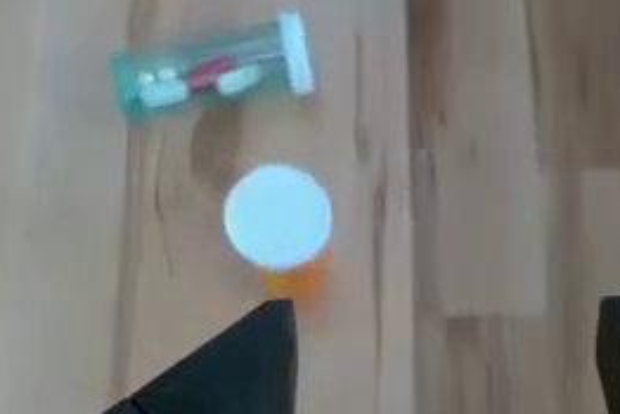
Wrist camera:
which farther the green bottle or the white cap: the green bottle
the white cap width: 2.7 centimeters
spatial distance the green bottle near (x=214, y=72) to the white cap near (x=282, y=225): 9.0 centimeters
